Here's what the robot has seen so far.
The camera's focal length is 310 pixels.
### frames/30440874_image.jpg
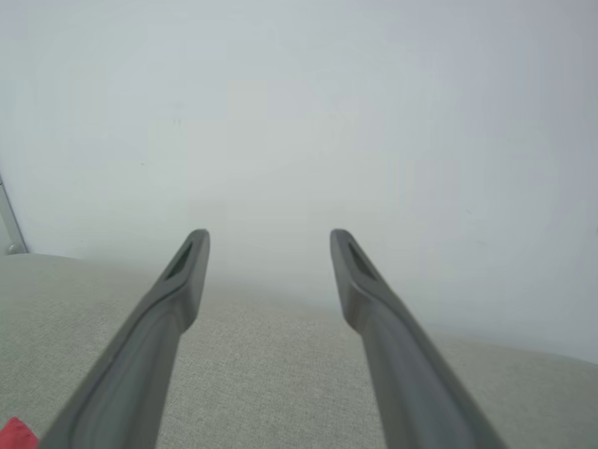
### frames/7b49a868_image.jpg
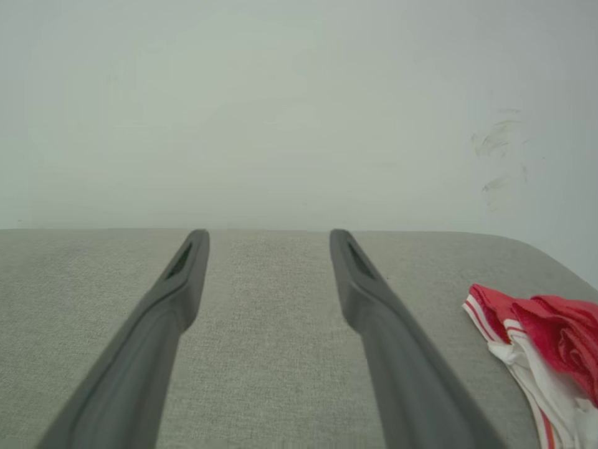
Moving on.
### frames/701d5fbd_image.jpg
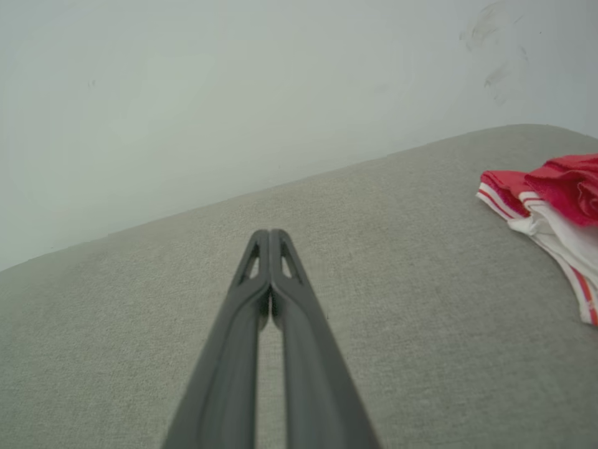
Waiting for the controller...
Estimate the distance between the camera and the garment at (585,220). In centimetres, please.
About 22.3 cm.

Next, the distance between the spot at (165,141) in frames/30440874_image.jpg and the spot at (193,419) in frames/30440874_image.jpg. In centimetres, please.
About 52.1 cm.

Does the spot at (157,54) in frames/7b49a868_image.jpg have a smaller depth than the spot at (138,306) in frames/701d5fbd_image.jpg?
No.

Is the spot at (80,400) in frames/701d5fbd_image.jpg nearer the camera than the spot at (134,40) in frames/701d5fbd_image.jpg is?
Yes.

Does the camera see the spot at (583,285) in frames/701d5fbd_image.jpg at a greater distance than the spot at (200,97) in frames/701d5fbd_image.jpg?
No.

